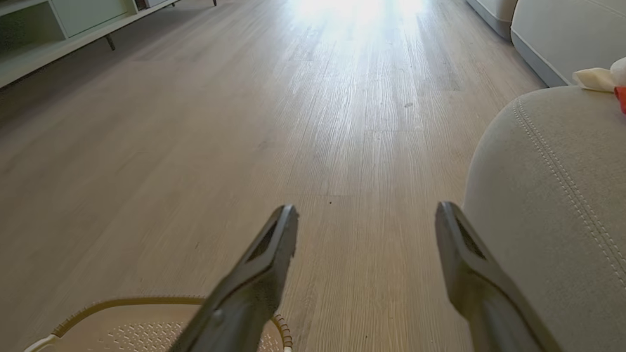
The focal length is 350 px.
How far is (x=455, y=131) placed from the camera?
3.211 ft

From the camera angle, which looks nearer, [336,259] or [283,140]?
[336,259]

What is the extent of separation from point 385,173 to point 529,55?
0.850 metres

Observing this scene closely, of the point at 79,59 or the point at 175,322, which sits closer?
the point at 175,322

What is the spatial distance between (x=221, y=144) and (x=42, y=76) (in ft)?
3.826

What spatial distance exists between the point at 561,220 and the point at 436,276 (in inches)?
14.27

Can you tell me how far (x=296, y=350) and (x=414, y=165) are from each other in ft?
1.710

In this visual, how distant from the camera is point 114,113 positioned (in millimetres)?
1289

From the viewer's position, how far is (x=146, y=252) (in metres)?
0.759

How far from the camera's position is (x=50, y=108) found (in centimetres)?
136.6

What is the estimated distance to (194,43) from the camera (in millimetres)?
1864

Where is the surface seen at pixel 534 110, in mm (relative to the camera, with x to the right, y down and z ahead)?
(266, -78, 383)

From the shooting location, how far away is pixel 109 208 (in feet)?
2.901

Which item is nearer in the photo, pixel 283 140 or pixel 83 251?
pixel 83 251

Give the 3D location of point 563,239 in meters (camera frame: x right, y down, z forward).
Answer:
(0.214, 0.055, 0.273)

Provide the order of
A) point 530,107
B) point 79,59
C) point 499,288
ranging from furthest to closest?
point 79,59 > point 530,107 > point 499,288

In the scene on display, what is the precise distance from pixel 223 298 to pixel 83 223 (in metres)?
0.915

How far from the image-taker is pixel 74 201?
918mm

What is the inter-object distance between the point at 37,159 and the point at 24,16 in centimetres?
62.8

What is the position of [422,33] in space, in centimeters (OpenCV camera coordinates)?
(57.1, -74.7, 172.5)

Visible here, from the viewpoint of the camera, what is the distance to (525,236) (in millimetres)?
327

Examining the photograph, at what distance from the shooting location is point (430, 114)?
3.502 ft

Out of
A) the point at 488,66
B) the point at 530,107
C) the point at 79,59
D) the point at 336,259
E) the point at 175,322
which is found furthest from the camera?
the point at 79,59
